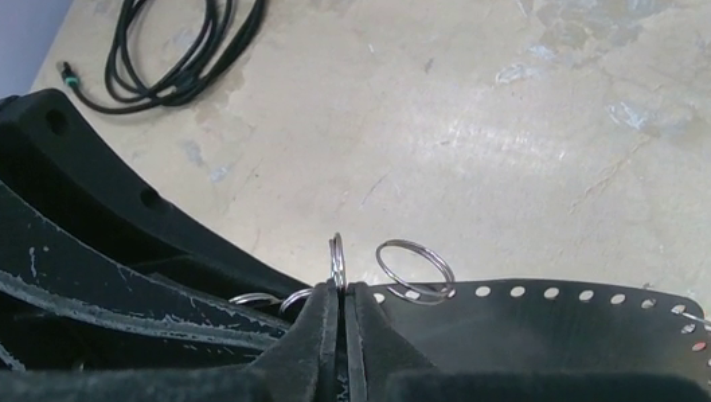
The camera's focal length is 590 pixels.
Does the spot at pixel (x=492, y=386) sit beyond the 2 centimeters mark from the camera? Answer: yes
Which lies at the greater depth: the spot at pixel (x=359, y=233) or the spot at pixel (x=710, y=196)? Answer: the spot at pixel (x=359, y=233)
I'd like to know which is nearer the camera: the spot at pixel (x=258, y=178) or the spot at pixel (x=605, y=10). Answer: the spot at pixel (x=605, y=10)
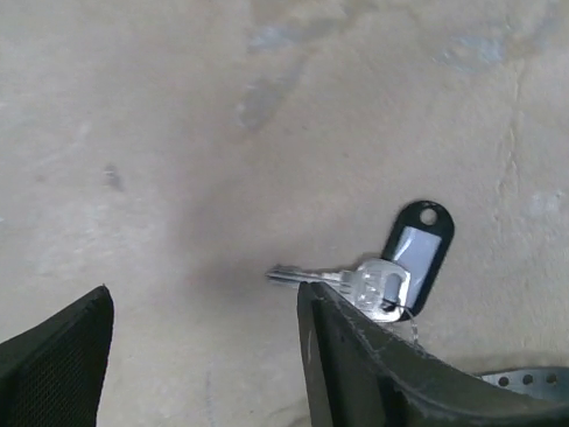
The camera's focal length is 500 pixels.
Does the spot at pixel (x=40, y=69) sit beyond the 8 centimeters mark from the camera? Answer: yes
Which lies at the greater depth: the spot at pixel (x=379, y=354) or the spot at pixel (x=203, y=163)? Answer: the spot at pixel (x=203, y=163)
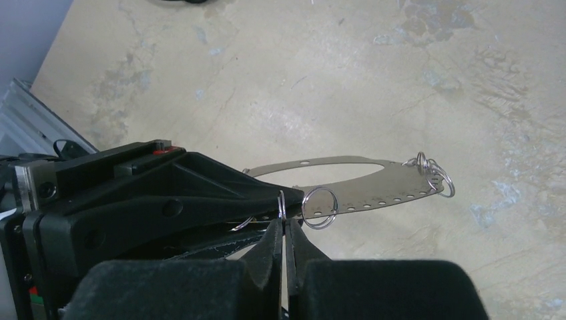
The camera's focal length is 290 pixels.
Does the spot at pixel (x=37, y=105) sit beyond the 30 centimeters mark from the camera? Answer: yes
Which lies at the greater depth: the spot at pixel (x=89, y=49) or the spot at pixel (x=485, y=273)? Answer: the spot at pixel (x=89, y=49)
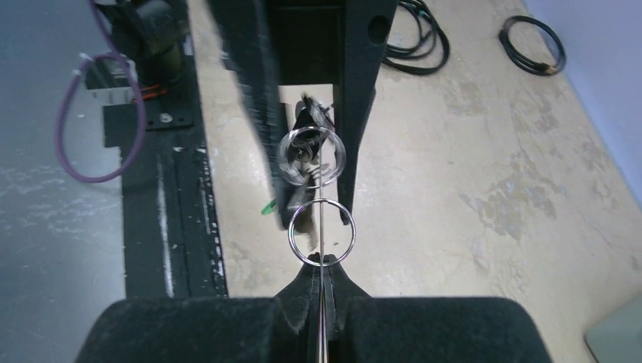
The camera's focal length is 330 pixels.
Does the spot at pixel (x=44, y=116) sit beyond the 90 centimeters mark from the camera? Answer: no
